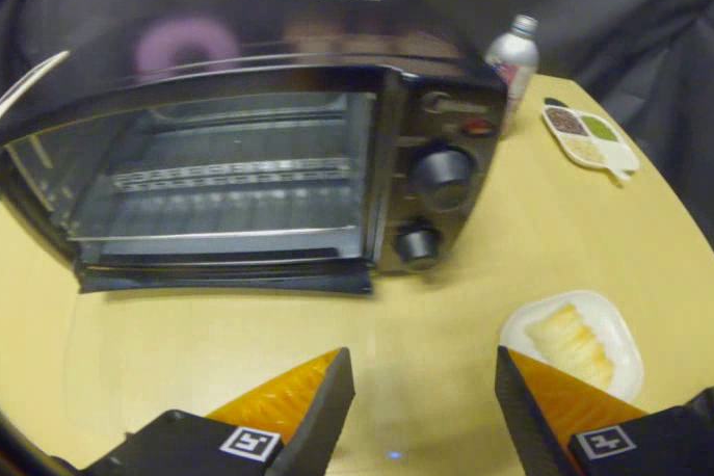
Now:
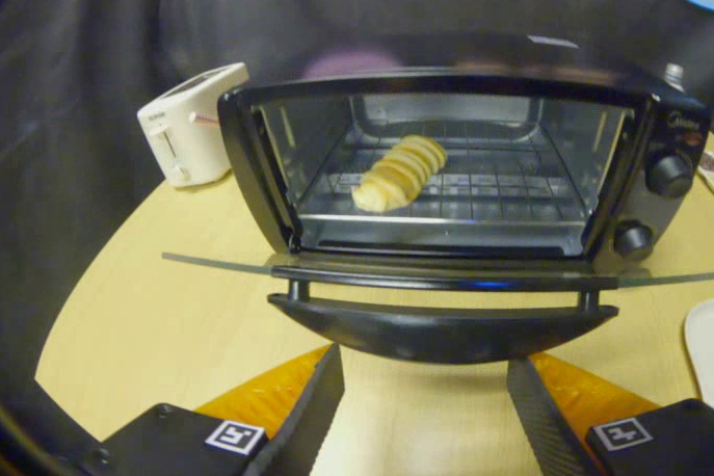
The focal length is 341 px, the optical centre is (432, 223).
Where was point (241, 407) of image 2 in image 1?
on the gripper
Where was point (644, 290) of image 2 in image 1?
[452, 287]
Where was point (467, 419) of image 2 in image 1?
hidden
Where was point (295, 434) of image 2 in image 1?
on the gripper
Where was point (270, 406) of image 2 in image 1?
on the gripper
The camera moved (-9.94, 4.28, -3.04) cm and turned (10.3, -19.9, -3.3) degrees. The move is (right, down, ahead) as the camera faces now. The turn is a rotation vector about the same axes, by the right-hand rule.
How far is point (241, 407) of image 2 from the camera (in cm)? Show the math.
Match in image 1: it moves with the camera, so can't triangulate
Estimated depth ≈ 8.1 cm
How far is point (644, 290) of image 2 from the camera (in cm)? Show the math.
Match in image 1: (452, 287)
Lens distortion: too large to triangulate
Estimated depth ≈ 28.5 cm
